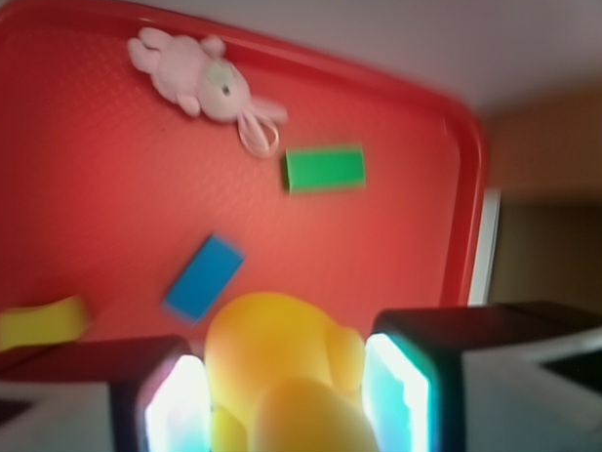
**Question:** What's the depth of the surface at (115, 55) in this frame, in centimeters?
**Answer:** about 19.5 cm

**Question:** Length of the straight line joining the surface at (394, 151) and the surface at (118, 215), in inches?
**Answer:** about 8.2 in

